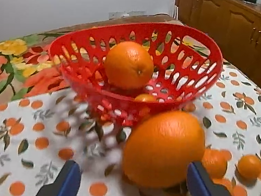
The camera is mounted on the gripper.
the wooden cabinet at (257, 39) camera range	1316 mm.
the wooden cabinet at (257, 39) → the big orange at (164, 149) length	1528 mm.
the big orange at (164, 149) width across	82 mm.
